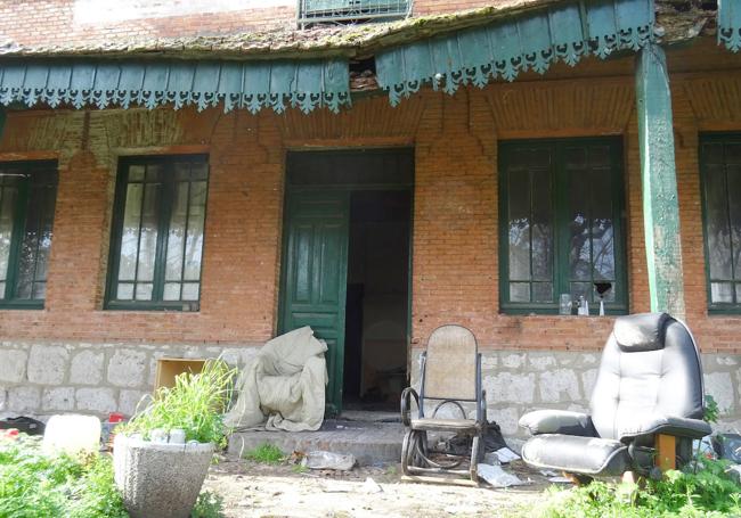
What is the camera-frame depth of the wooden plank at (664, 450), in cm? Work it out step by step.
Edges: (664, 434), (664, 472)
True size parallel to the image plane ≈ 21.2 cm
Size in pixels = 472 - 434 = 38 px
Focal length ≈ 590 px
Depth = focal length · true size / size in pixels = 590 · 21.2 / 38 = 329.2 cm
